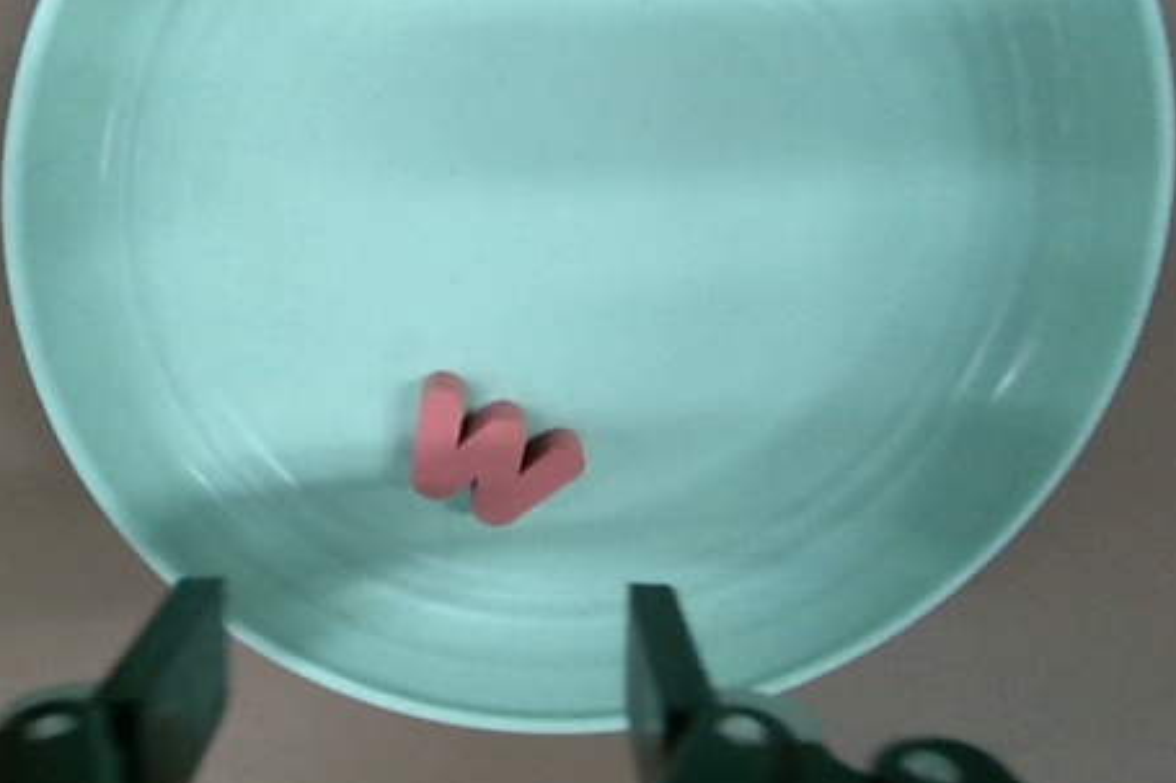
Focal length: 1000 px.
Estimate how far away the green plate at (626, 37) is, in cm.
16.7
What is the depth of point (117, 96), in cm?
16.7
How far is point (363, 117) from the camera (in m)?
0.18
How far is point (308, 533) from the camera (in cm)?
20.3
